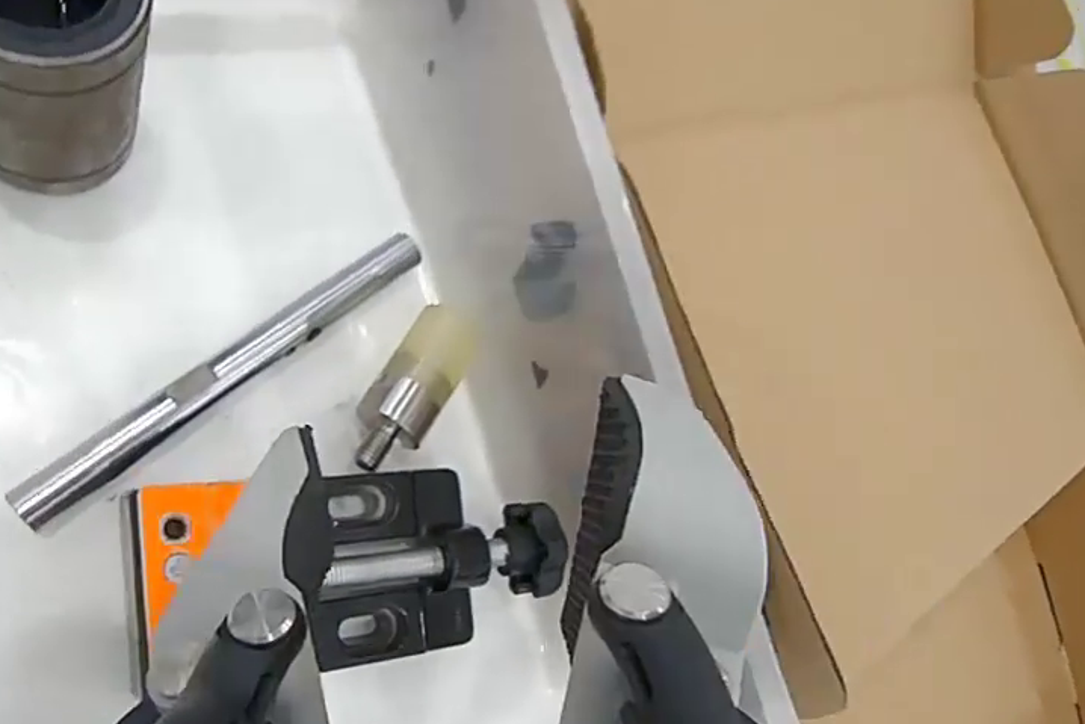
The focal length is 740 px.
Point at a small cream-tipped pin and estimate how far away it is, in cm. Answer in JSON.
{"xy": [413, 378], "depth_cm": 24.4}
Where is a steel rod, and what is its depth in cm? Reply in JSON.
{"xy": [216, 384], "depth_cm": 22.9}
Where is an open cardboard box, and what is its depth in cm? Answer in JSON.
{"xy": [883, 251], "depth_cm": 31.3}
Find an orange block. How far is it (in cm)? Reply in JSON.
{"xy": [173, 531], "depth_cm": 19.6}
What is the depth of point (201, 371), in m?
0.228
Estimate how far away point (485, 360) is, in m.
0.254
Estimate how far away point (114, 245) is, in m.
0.225
